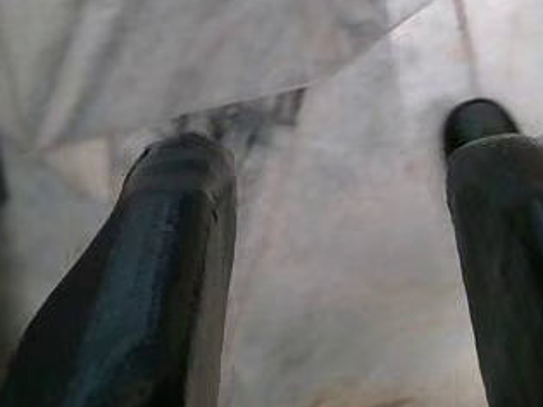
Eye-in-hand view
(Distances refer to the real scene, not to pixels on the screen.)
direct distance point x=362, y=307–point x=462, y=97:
204 millimetres
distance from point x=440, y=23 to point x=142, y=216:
557 millimetres
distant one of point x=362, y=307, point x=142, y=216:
Point x=362, y=307
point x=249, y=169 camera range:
632 millimetres
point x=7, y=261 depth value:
693 millimetres
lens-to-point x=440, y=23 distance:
583 millimetres
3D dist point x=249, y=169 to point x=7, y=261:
256 millimetres
